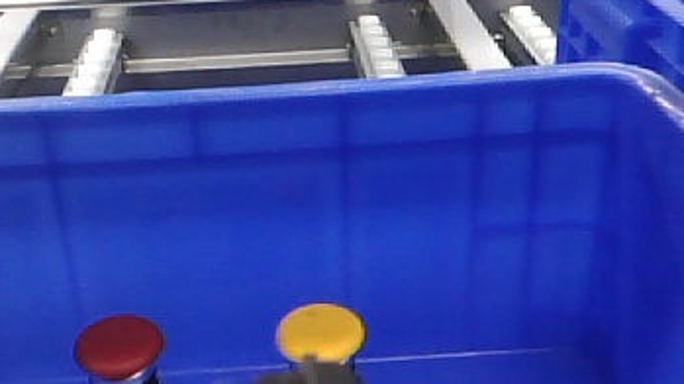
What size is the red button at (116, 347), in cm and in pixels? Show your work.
Real span ≈ 3.6 cm
Endpoints: (81, 365), (157, 328)
Apparent span = √((157 − 81)² + (365 − 328)²) = 85 px
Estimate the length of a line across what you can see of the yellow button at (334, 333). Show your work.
Real span ≈ 3.8 cm
Endpoints: (277, 333), (365, 333)
Apparent span = 365 − 277 = 88 px
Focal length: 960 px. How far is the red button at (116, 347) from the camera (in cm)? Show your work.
Depth = focal length × real span ÷ apparent span = 960 × 3.6 ÷ 85 = 40.7 cm
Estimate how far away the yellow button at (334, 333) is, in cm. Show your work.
Depth = focal length × real span ÷ apparent span = 960 × 3.8 ÷ 88 = 41.5 cm
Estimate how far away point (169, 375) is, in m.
0.515
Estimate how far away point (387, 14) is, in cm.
114.2
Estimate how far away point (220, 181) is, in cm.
46.5
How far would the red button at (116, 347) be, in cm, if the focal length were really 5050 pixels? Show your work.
Depth = focal length × real span ÷ apparent span = 5050 × 3.6 ÷ 85 = 213.9 cm
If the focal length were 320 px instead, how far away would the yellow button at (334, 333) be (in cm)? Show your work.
Depth = focal length × real span ÷ apparent span = 320 × 3.8 ÷ 88 = 13.8 cm
